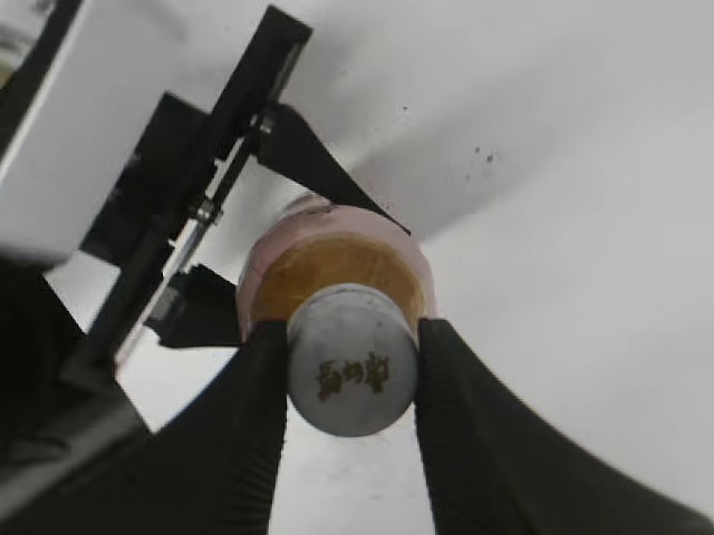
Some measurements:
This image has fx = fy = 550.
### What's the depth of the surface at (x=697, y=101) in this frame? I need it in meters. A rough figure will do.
0.33 meters

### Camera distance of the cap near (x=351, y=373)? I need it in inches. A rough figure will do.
4 inches

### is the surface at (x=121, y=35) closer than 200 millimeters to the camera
Yes

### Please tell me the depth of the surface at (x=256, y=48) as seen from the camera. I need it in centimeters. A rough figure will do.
20 centimeters

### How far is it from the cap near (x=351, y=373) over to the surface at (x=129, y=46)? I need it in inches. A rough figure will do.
3 inches

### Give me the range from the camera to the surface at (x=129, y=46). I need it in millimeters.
117 millimeters

